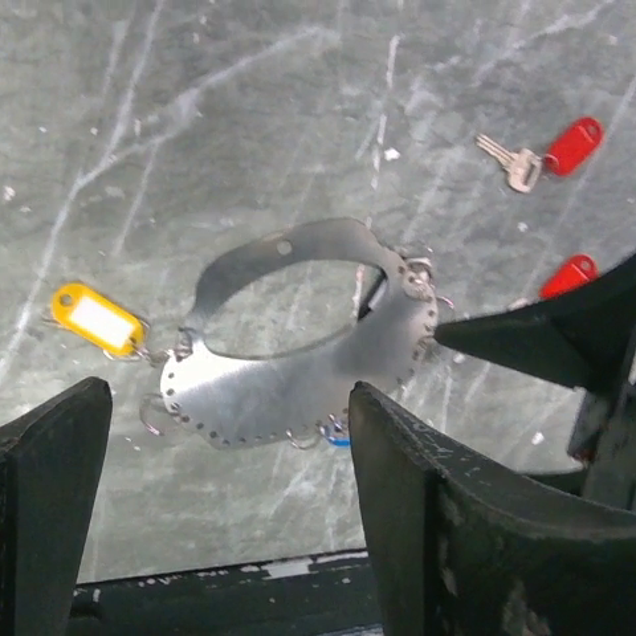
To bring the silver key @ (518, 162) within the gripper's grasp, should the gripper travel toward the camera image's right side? Yes
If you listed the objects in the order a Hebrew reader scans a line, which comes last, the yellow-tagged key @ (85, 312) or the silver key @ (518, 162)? The yellow-tagged key
